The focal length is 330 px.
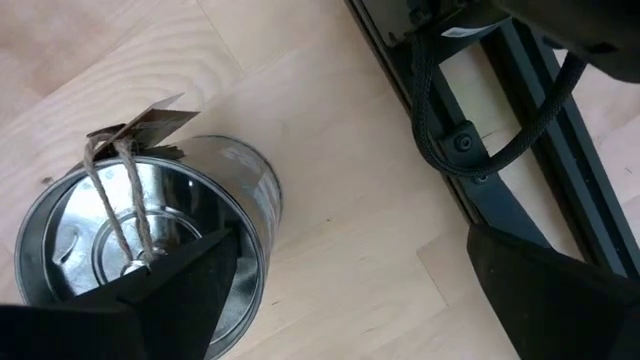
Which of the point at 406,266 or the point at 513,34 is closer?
the point at 513,34

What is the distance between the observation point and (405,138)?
0.187 metres

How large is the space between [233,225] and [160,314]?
0.151ft

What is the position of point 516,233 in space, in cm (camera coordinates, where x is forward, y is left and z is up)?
(17.0, -10.2, -2.7)

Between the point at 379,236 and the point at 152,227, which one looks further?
the point at 379,236

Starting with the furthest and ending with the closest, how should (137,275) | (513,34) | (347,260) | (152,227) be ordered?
1. (347,260)
2. (513,34)
3. (152,227)
4. (137,275)

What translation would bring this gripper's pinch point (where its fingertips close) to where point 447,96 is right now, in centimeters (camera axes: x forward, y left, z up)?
(4.8, -5.0, 6.1)

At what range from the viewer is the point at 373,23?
0.505ft

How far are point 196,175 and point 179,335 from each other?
47 mm

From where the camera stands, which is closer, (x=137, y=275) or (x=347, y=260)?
(x=137, y=275)

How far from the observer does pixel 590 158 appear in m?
0.180

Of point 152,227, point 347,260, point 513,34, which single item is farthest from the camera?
point 347,260

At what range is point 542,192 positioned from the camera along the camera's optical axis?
0.198m

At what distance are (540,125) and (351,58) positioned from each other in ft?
0.319

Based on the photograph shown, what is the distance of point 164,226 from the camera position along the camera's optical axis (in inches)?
4.17

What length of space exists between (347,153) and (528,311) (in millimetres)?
123

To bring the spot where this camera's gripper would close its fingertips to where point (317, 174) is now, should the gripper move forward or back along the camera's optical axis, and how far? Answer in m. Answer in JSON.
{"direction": "forward", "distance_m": 0.078}

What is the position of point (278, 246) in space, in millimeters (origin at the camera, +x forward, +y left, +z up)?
(194, 27, -38)

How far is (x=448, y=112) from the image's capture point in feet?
0.520

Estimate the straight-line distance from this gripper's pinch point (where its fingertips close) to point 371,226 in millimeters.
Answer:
89

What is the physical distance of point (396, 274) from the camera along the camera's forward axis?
0.669ft

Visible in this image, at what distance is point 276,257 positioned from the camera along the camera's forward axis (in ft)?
0.641

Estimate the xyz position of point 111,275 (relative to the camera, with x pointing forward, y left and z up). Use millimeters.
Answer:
(108, 72, -31)

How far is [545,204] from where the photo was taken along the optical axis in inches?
7.88

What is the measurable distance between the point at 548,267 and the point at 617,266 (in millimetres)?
176

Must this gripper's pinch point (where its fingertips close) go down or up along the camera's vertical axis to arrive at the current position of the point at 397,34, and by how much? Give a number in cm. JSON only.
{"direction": "up", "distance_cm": 8.2}

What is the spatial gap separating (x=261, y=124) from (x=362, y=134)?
57 mm
